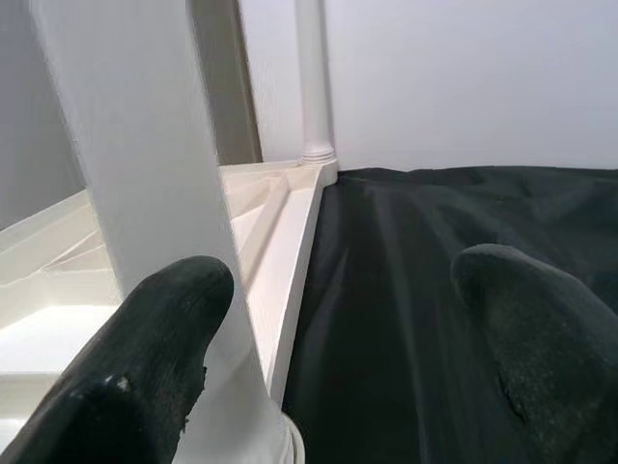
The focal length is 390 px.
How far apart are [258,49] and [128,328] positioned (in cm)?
59.5

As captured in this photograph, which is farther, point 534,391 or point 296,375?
point 296,375

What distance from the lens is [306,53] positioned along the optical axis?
1.829 ft

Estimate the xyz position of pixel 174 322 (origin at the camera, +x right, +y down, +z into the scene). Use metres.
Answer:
(-0.024, 0.017, 0.070)

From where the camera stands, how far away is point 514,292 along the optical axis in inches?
3.06

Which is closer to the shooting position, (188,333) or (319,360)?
(188,333)

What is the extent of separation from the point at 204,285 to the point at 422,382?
0.610 ft

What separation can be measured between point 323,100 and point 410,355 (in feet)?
1.36

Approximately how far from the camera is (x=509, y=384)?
0.255 feet

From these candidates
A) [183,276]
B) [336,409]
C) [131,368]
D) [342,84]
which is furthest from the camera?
[342,84]

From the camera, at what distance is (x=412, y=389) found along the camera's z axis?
222 mm

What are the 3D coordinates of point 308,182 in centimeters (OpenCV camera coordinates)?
(-0.1, -6.6, 57.4)

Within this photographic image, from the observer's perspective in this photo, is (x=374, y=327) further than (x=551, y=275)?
Yes

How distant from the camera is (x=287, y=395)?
225 millimetres

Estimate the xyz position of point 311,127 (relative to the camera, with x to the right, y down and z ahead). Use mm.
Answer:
(3, -148, 576)

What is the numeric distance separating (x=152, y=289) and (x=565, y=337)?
7.4cm

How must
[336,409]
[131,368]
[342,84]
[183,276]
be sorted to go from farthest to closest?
[342,84] > [336,409] > [183,276] > [131,368]

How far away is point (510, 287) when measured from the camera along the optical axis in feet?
0.26

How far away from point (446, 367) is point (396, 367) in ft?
0.10

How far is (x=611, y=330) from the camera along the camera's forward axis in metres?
0.06

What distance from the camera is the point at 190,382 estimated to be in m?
0.07

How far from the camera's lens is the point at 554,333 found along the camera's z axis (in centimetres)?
6.5

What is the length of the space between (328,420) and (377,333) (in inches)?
3.23
